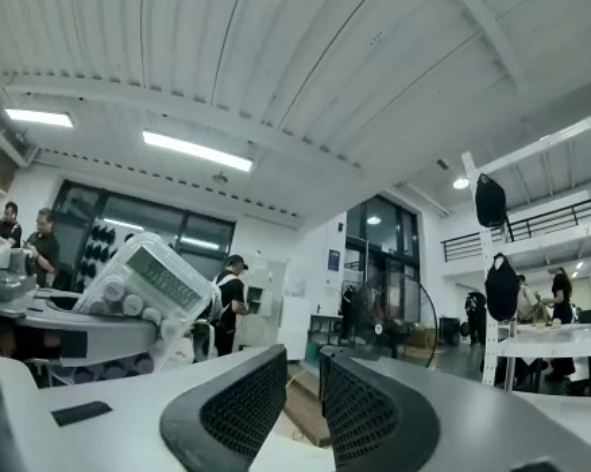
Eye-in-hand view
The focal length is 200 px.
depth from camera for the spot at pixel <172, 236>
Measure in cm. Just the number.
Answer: 331.9
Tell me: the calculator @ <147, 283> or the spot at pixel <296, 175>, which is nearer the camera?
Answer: calculator @ <147, 283>
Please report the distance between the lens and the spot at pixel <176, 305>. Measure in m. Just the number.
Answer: 0.161
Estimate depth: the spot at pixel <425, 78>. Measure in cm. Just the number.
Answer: 122.8
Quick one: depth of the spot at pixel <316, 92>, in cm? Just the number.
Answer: 157.7
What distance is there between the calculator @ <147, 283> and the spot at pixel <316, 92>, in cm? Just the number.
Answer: 196.1
